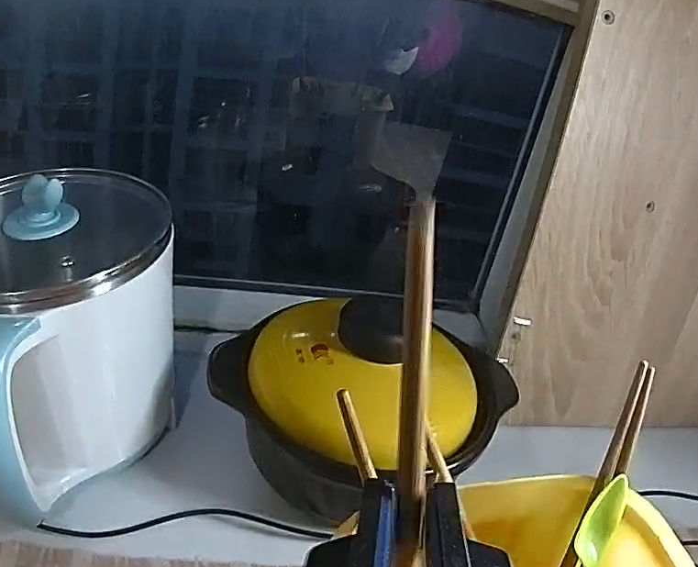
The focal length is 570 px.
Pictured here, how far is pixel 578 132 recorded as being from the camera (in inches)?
13.90

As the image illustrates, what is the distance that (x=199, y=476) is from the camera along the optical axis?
352 millimetres

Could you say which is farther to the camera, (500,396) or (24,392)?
(500,396)

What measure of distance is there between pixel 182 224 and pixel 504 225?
0.936 feet

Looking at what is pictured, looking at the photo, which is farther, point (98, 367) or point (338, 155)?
point (338, 155)

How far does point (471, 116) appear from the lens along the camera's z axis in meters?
0.449

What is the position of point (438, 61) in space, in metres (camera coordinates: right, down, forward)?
(0.067, -0.178, 0.422)

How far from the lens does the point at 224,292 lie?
50.0 centimetres

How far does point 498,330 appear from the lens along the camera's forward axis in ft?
1.406

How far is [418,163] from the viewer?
0.469 meters

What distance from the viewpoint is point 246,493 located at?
0.346 m

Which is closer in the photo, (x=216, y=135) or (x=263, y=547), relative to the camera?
(x=263, y=547)

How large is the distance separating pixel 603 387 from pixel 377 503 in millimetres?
411

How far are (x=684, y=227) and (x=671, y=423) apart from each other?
214 mm

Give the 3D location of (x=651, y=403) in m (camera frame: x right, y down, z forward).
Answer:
(0.282, 0.107, 0.466)

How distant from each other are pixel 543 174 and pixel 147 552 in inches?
14.06

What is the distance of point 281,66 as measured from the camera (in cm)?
41.5

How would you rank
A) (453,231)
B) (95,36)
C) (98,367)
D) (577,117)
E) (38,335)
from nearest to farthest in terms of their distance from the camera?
1. (38,335)
2. (98,367)
3. (577,117)
4. (95,36)
5. (453,231)

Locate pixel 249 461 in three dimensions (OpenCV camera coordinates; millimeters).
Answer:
(-70, 120, 371)

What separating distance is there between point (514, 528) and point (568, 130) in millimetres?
261

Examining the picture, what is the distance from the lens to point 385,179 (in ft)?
1.556

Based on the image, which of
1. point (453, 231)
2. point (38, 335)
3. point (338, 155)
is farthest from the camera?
point (453, 231)

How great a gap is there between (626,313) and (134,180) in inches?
15.17
